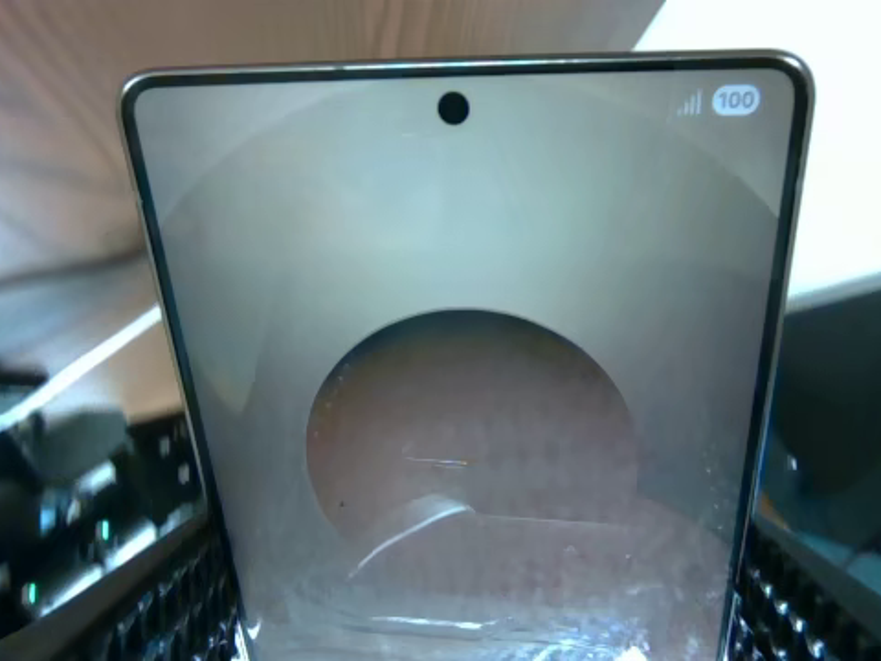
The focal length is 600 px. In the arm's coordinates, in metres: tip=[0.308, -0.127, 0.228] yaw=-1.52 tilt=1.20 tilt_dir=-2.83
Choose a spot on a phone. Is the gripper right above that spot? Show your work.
Phone: pixel (463, 511)
Going straight down, the gripper lands at: (488, 542)
Gap right in the picture ≈ 0.003 m
Gap up in the picture ≈ 0.012 m
Picture right, in the arm's axes = (cos(yaw), sin(yaw)) = (cos(-1.52), sin(-1.52)) = (0.051, -0.999)
Picture up, in the arm's axes = (-sin(yaw), cos(yaw)) = (0.999, 0.051)
Move = gap right * picture right + gap up * picture up = 0.003 * (0.051, -0.999) + 0.012 * (0.999, 0.051) = (0.012, -0.002) m
Goal = tip + move = (0.308, -0.127) + (0.012, -0.002) = (0.320, -0.129) m
Distance to move = sqrt(0.012^2 + (-0.002)^2) = 0.012 m
Lined up (within 0.02 m)? 0.012 < 0.02, so yes
